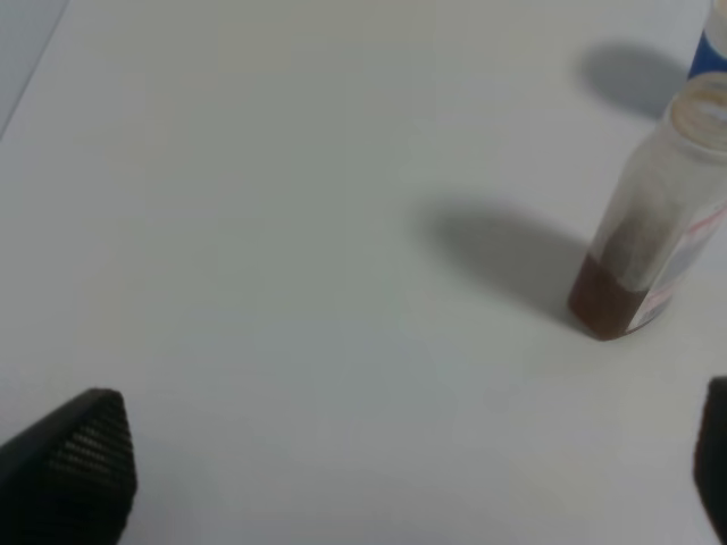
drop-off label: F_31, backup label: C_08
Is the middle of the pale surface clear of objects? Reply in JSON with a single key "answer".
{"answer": "yes"}
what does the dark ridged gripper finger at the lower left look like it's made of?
It looks like black rubber or a similar soft plastic.
What's the depth of the bottle at [654, 244] in this frame, in cm?
32.5 cm
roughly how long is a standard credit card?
A standard credit card is about 85.6 mm long.
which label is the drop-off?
The drop-off label is F_31.
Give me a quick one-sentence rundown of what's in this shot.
A pale, smooth surface with a clear container holding some dark brown contents on the right, part of a blue and white object behind it, and dark gripper fingers at the lower left and right edges.
Camera distance of pixel [217, 27], in cm?
57.0 cm
